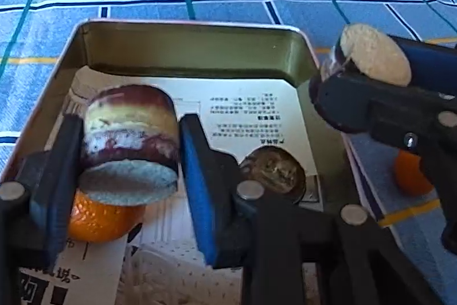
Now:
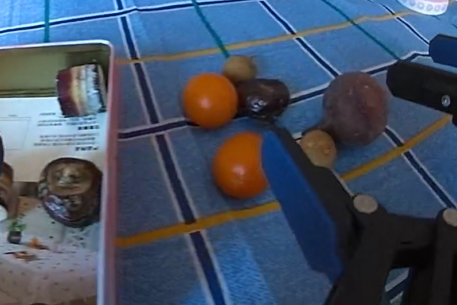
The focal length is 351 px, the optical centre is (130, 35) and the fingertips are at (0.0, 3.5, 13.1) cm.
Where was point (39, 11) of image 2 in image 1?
out of view
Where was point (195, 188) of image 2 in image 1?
[378, 185]
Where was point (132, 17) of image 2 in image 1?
[277, 3]
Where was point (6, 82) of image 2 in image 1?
[166, 59]
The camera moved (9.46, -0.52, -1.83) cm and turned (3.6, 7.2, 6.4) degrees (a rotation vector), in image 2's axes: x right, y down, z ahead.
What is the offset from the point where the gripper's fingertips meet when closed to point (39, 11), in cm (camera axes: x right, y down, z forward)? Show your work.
Same point in image 1: out of view, so can't triangulate
Estimated depth ≈ 36.2 cm
Right of the camera ≈ -9.5 cm
Down from the camera ≈ -2.6 cm
Offset = (right, down, depth) - fingertips = (-9.5, -2.6, 36.2) - (0.0, 3.5, 13.1) = (-9.5, -6.1, 23.1) cm
Between the fingers? no
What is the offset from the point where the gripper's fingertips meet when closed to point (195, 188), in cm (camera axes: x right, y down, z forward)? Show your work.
Same point in image 1: (378, 185)
Lens distortion: too large to triangulate
Estimated depth ≈ 17.9 cm
Right of the camera ≈ 3.6 cm
Down from the camera ≈ 8.4 cm
Offset = (right, down, depth) - fingertips = (3.6, 8.4, 17.9) - (0.0, 3.5, 13.1) = (3.6, 4.9, 4.8) cm
Between the fingers? no
